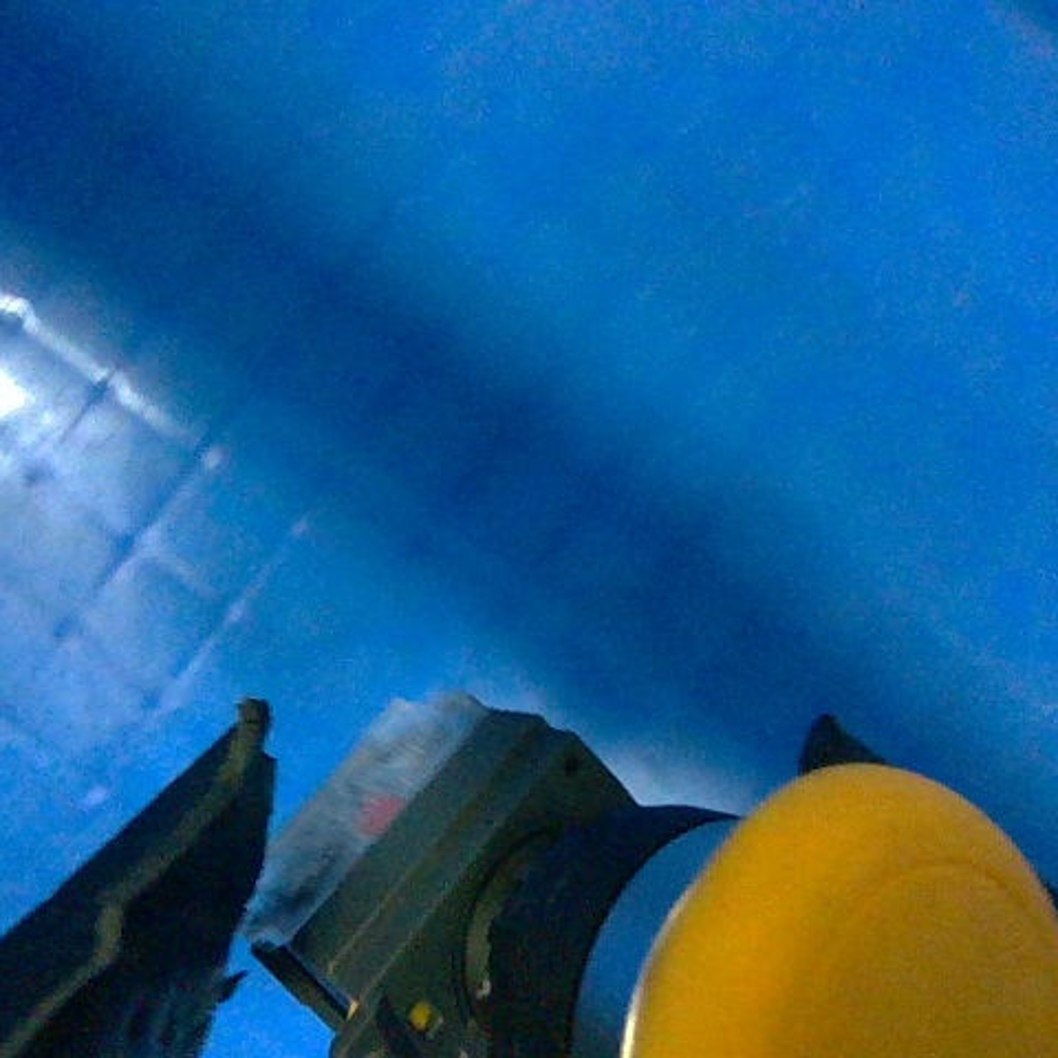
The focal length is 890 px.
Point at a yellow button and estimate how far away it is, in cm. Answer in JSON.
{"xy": [860, 929], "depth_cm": 6.3}
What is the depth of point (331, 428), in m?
0.177
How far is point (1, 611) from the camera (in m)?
0.172
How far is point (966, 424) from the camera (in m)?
0.183
